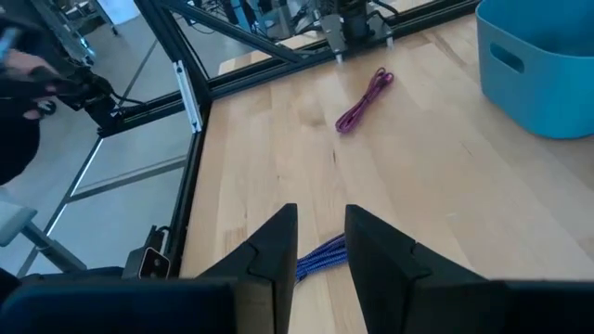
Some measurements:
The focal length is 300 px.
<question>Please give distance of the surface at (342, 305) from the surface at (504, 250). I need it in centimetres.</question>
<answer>16.6 cm</answer>
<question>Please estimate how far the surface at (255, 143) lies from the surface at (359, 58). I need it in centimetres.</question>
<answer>28.3 cm</answer>
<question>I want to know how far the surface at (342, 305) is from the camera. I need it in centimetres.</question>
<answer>29.8 cm</answer>
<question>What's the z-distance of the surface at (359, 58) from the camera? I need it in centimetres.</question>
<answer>61.6 cm</answer>
